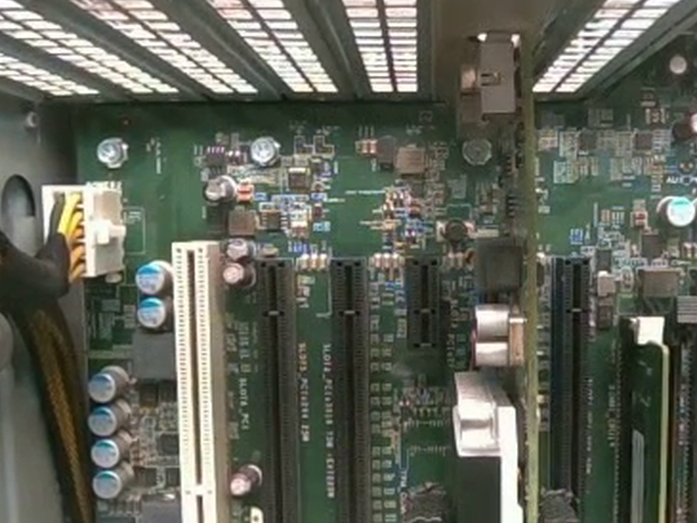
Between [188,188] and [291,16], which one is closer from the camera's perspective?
[291,16]

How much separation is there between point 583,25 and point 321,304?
111 mm

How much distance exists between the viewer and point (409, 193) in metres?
0.21

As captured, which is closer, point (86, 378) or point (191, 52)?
point (191, 52)

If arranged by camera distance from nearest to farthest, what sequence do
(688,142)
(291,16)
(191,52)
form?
(291,16) < (191,52) < (688,142)

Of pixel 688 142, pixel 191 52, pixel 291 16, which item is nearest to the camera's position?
pixel 291 16

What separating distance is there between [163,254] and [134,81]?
0.167 ft

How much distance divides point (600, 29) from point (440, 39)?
1.14 inches

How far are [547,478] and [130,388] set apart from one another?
119mm

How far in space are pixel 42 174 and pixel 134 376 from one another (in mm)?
59

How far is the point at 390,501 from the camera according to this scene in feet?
0.70

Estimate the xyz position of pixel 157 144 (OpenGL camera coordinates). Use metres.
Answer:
(-0.051, 0.032, -0.215)

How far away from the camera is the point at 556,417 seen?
0.670 feet

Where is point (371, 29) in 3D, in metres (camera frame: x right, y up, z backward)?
(0.004, 0.040, -0.132)

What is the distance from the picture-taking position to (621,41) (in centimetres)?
13.7

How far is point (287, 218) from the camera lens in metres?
0.21

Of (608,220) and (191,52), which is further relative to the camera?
(608,220)

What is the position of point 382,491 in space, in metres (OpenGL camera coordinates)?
(0.010, -0.066, -0.213)

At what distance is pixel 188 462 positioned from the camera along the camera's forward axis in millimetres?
206

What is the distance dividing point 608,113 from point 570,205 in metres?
0.03

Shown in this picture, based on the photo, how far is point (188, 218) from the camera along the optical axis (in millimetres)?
215

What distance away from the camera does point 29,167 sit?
0.677ft

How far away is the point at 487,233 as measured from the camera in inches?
8.12
